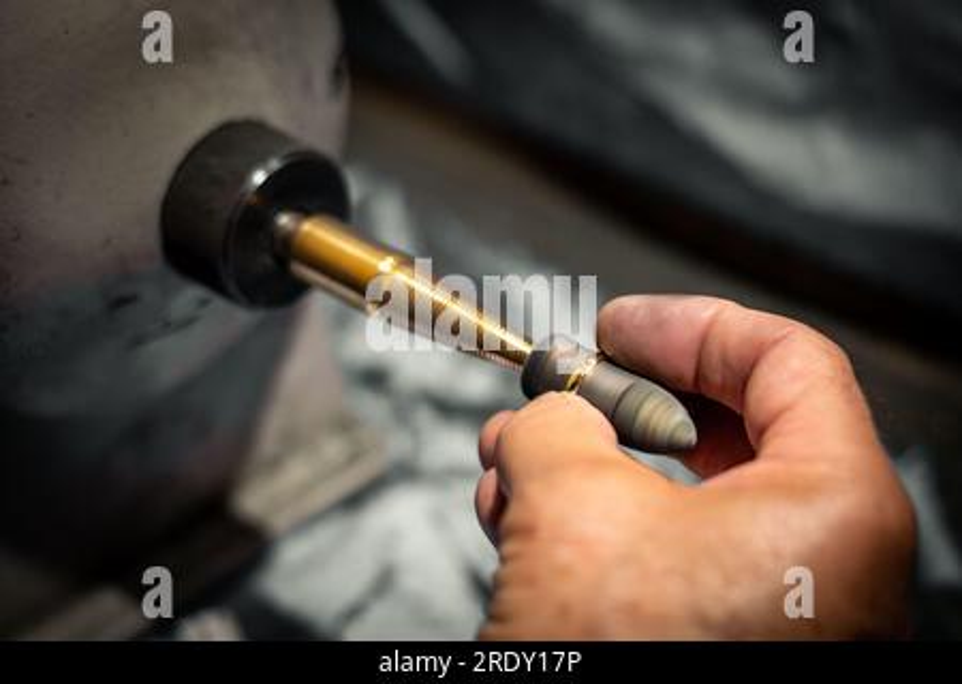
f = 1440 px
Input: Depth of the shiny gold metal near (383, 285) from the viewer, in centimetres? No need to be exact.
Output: approx. 29 centimetres
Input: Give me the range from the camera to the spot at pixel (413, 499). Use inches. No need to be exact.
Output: approx. 17 inches
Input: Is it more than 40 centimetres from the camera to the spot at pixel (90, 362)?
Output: no
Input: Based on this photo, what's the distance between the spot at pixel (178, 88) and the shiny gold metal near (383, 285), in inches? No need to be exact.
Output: approx. 2 inches
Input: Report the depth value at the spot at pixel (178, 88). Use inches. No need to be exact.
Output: approx. 11 inches
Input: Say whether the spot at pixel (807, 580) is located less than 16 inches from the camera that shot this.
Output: yes
